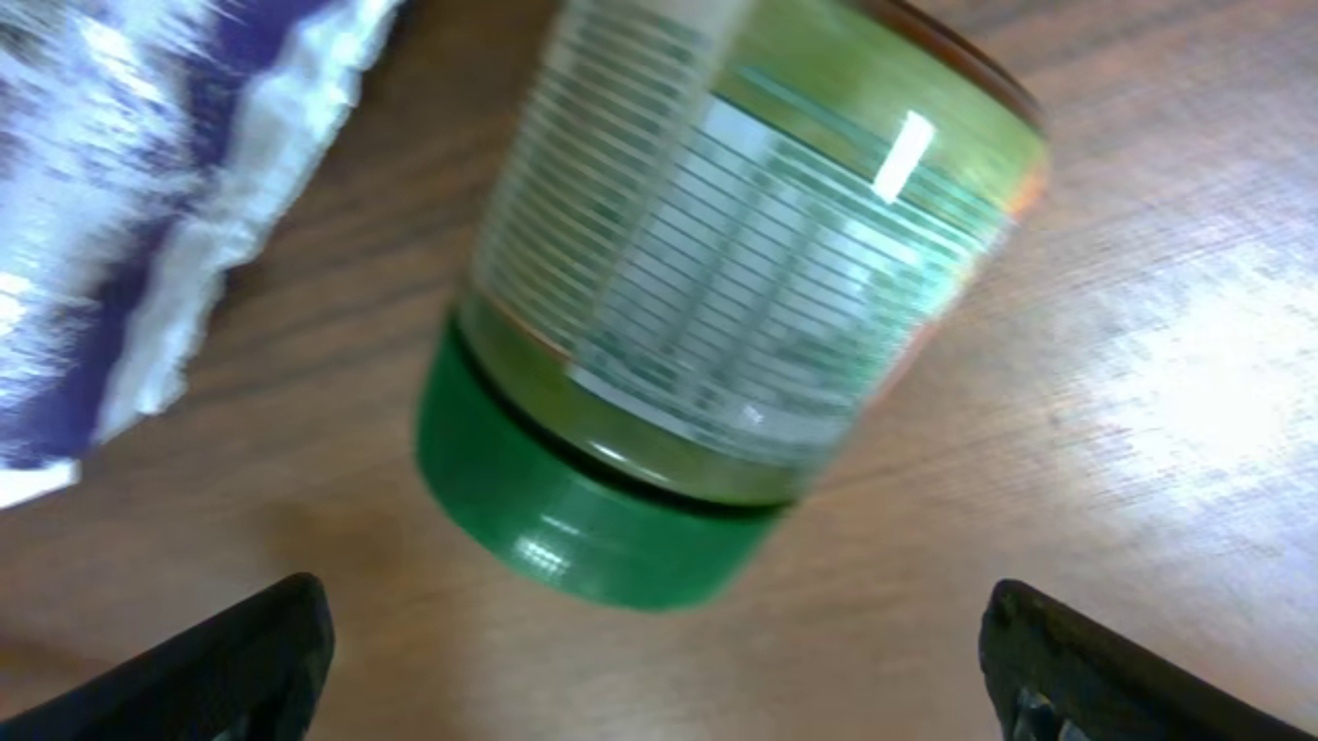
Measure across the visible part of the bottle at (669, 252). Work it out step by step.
Real size ≈ 5.8 cm
Edge pixels: (517, 138), (869, 402)
Apparent size = √((869 − 517)² + (402 − 138)²) = 440 px
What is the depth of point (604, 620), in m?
0.18
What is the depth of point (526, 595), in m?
0.18
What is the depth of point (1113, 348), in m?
0.14
